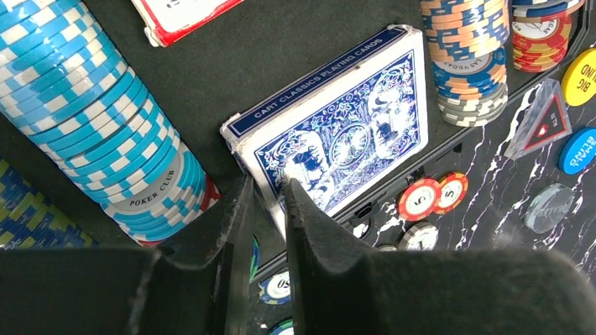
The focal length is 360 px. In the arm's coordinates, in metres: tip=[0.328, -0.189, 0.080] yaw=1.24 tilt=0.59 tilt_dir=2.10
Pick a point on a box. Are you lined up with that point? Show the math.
Box: at (338, 128)
Going straight down, the gripper lands at: (268, 180)
Error right in the picture ≈ 0.029 m
Error up in the picture ≈ 0.021 m
Picture right, in the arm's axes = (cos(yaw), sin(yaw)) = (cos(1.24), sin(1.24)) = (0.325, 0.946)
Picture up, in the arm's axes = (-sin(yaw), cos(yaw)) = (-0.946, 0.325)
Move = error right × picture right + error up × picture up = 0.029 × (0.325, 0.946) + 0.021 × (-0.946, 0.325) = (-0.010, 0.034) m
Target = tip + move = (0.328, -0.189) + (-0.010, 0.034) = (0.318, -0.155) m
Length of the move = √((-0.010)² + 0.034²) = 0.035 m
Lined up (within 0.02 m)? 0.035 ≥ 0.02, so no
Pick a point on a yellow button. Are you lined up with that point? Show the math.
Yellow button: at (585, 75)
Going straight down, the gripper lands at: (268, 180)
Error right in the picture ≈ 0.312 m
Error up in the picture ≈ -0.002 m
Picture right, in the arm's axes = (cos(yaw), sin(yaw)) = (cos(1.24), sin(1.24)) = (0.325, 0.946)
Picture up, in the arm's axes = (-sin(yaw), cos(yaw)) = (-0.946, 0.325)
Move = error right × picture right + error up × picture up = 0.312 × (0.325, 0.946) + (-0.002) × (-0.946, 0.325) = (0.103, 0.295) m
Target = tip + move = (0.328, -0.189) + (0.103, 0.295) = (0.431, 0.106) m
Length of the move = √(0.103² + 0.295²) = 0.312 m
Lined up (within 0.02 m)? 0.312 ≥ 0.02, so no
